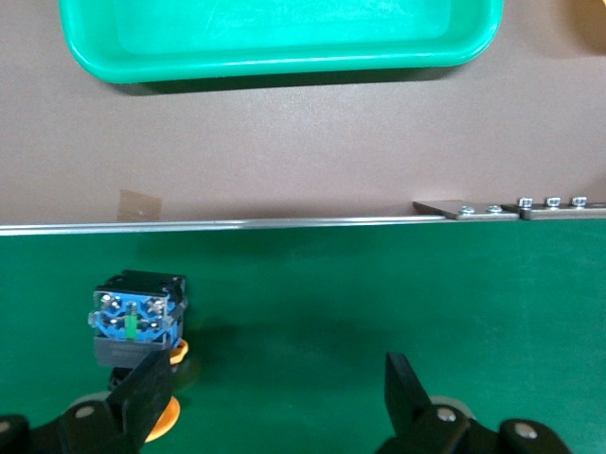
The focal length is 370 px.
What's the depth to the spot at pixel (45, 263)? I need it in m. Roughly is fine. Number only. 0.19
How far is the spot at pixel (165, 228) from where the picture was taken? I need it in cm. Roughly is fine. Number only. 19
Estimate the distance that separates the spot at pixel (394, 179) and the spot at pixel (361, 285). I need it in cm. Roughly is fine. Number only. 9
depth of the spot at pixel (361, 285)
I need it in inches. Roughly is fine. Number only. 8
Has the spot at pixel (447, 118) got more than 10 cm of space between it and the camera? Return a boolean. true
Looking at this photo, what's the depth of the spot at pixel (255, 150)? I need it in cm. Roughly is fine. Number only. 25
